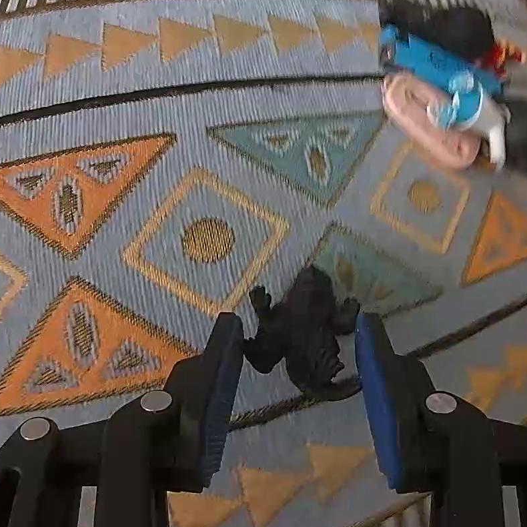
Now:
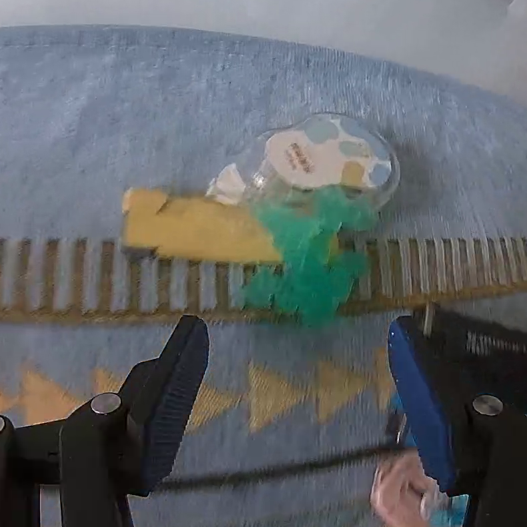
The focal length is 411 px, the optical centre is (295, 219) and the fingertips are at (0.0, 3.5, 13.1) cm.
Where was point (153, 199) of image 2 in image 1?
out of view
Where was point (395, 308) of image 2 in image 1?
out of view
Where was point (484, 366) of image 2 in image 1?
[444, 31]
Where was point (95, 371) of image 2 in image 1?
[161, 21]
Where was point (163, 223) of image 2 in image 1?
out of view
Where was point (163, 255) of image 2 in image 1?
out of view
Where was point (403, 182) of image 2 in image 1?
out of view
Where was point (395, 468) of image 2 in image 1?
[395, 79]
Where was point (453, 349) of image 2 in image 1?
[413, 18]
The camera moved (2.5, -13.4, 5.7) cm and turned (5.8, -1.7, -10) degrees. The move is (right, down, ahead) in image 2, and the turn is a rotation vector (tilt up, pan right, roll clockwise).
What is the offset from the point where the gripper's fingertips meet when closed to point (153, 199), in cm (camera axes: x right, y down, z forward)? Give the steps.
In image 1: out of view, so can't triangulate
Depth: about 13.5 cm
Right of the camera: about -4.9 cm
Down from the camera: about -0.7 cm
Offset = (right, down, depth) - fingertips = (-4.9, -0.7, 13.5) - (0.0, 3.5, 13.1) = (-4.9, -4.2, 0.4) cm
Between the fingers? no
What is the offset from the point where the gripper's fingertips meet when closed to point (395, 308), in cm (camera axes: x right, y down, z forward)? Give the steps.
In image 1: out of view, so can't triangulate
Depth: about 16.4 cm
Right of the camera: about 4.1 cm
Down from the camera: about 3.7 cm
Offset = (right, down, depth) - fingertips = (4.1, 3.7, 16.4) - (0.0, 3.5, 13.1) = (4.1, 0.2, 3.3) cm
Between the fingers? no
